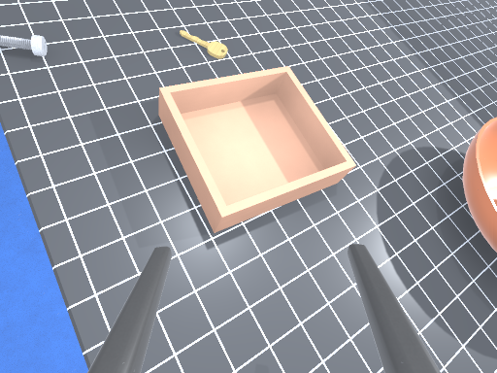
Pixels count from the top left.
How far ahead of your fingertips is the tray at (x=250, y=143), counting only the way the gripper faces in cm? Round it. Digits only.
15
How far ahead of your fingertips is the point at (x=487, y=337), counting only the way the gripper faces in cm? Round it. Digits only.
4
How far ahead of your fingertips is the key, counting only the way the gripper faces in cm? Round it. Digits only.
24
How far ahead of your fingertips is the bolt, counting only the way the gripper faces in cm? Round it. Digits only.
16
